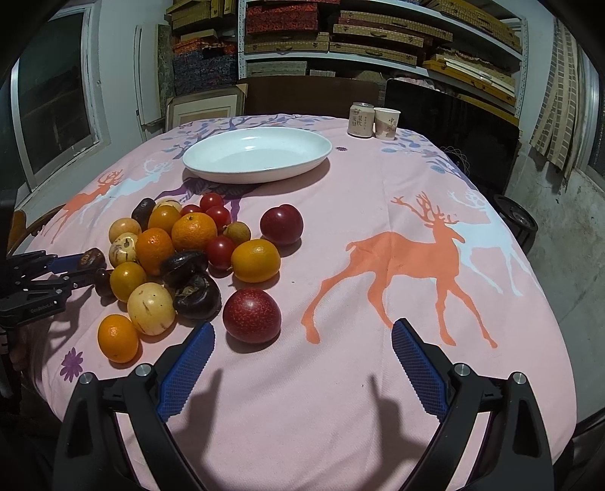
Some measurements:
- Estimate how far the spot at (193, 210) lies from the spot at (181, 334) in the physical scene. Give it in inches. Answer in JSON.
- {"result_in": 5.5}
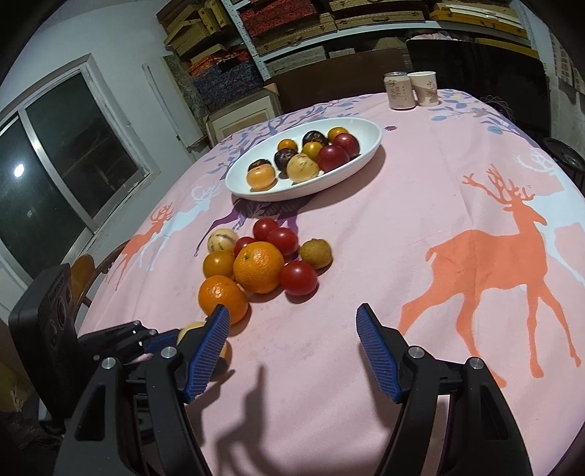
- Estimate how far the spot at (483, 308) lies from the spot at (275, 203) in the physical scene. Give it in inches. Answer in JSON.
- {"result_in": 10.8}
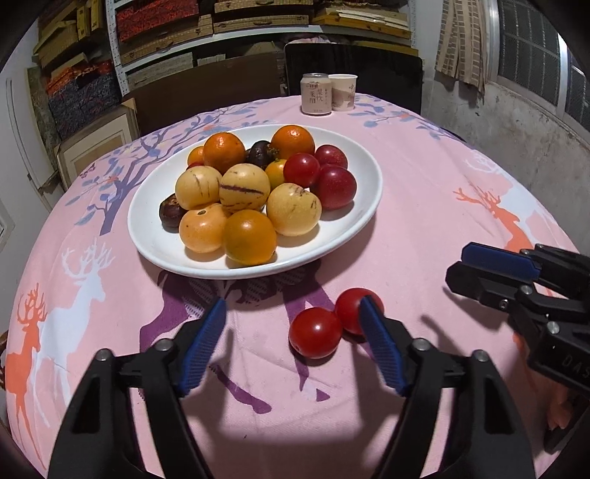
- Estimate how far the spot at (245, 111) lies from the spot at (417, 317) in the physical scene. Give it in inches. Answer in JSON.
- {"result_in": 20.7}
